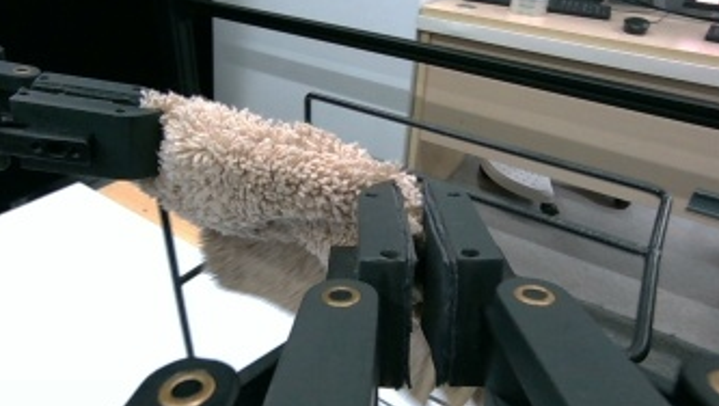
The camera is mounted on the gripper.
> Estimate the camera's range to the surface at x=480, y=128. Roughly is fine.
143 cm
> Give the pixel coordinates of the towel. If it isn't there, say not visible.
x=268, y=180
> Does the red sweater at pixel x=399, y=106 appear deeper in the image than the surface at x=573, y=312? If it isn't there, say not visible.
not visible
